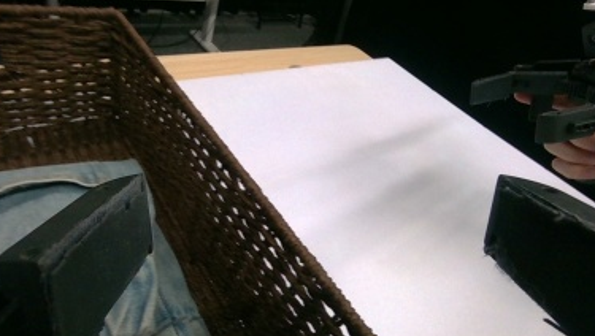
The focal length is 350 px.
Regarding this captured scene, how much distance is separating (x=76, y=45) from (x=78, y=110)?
68mm

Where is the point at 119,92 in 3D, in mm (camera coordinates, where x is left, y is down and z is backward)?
(166, -70, -314)

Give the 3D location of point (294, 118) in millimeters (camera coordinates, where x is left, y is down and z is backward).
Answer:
(5, -69, -478)

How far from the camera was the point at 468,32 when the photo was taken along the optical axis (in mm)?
1323

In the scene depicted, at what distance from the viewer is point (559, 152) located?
0.32m

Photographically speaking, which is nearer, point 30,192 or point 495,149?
point 30,192

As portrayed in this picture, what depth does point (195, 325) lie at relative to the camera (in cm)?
21.3

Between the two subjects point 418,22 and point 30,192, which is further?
point 418,22

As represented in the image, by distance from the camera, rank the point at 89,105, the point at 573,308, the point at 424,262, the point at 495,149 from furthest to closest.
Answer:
the point at 495,149
the point at 424,262
the point at 89,105
the point at 573,308

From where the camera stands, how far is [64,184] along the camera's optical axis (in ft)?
0.72

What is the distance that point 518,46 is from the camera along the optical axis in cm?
121.5

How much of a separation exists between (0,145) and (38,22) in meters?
0.11

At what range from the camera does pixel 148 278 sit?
7.30 inches

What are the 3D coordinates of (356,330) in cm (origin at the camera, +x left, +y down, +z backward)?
(-2.6, 7.2, -15.3)

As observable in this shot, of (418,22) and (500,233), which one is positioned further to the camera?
(418,22)

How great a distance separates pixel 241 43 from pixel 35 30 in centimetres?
200.1

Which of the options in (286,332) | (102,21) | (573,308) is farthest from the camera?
(102,21)

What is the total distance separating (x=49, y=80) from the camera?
0.945ft

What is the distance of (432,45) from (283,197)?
133.2cm

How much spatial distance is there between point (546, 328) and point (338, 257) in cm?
22.8

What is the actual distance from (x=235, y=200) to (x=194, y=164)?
0.170 ft

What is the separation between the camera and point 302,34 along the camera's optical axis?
2.56 meters

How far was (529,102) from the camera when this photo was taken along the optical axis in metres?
0.35
